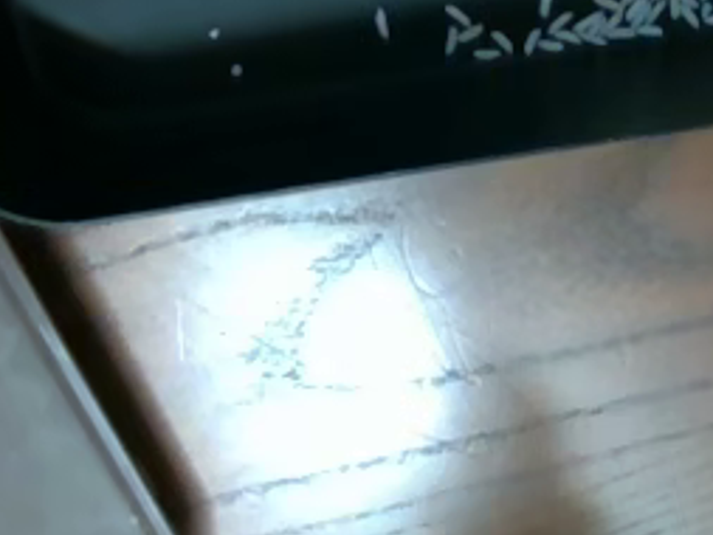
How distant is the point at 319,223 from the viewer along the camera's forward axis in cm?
23.2

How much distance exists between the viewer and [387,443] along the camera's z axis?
0.26 m

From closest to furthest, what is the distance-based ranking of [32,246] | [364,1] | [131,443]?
[364,1]
[32,246]
[131,443]

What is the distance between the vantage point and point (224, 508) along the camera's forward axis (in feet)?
0.88

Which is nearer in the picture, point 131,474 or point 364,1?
point 364,1

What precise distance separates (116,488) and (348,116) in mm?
128

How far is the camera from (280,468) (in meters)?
0.26

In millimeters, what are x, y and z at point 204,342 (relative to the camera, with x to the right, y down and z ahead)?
(-39, 20, 247)

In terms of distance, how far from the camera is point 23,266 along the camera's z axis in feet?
0.78

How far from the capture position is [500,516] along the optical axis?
0.27 meters

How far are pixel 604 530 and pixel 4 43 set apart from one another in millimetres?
205

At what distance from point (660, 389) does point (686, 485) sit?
1.42 inches

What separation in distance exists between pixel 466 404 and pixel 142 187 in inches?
4.21

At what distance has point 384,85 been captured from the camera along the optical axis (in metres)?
0.21

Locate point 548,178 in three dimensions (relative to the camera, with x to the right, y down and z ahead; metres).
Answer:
(0.048, -0.022, 0.224)

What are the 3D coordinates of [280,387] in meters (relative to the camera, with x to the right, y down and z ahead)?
(-0.020, 0.033, 0.251)

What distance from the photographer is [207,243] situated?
235 millimetres

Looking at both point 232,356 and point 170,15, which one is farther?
point 232,356

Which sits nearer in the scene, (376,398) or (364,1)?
(364,1)

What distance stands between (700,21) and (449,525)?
157 millimetres

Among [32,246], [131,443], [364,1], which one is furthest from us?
[131,443]

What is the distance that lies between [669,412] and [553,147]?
10.8 centimetres

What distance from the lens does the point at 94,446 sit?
25.8 cm
